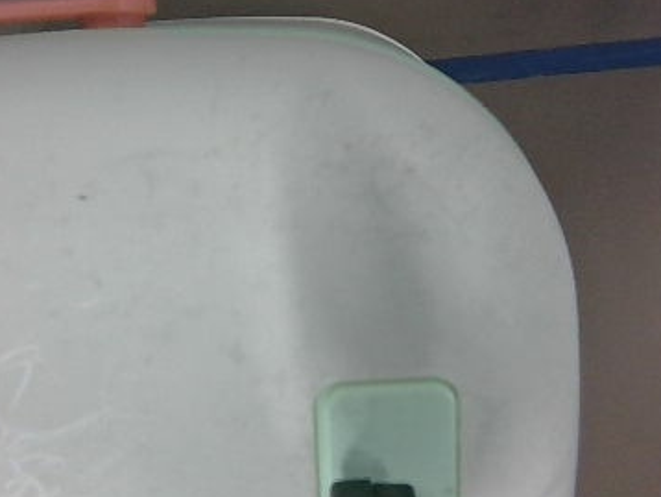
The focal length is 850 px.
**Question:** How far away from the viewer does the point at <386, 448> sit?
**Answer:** 15.6 cm.

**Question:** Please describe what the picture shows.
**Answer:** The picture shows a close view of a pale object with a rounded corner and a mint-green panel, with part of an orange-pink item at the upper left and a blue strip across the brownish surface behind it.

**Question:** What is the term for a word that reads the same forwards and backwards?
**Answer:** Such a word is called a palindrome.

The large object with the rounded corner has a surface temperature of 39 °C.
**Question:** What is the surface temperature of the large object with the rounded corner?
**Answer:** 39 °C

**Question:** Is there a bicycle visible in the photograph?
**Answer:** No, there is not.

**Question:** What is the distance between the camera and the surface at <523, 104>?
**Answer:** 32.0 cm.

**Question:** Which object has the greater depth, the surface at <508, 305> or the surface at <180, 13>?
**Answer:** The surface at <180, 13>.

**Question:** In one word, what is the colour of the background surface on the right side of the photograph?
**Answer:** Brown

